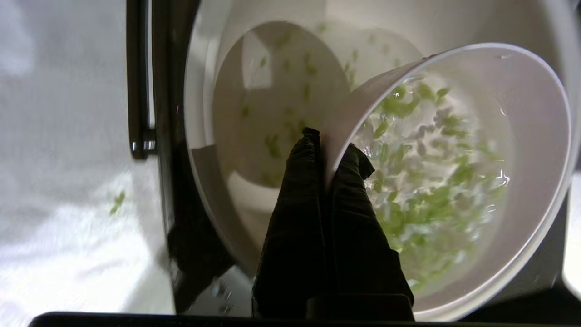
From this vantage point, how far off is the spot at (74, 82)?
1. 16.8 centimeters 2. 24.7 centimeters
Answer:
2
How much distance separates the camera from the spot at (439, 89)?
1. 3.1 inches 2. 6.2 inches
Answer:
2
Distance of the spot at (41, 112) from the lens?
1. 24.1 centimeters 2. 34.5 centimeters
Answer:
1
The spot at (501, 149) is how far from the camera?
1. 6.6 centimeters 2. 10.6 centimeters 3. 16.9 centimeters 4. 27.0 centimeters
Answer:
3
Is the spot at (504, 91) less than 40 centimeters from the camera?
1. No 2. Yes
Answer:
2
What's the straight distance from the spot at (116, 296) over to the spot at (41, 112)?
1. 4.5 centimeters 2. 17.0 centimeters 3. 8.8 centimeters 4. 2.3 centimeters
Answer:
2
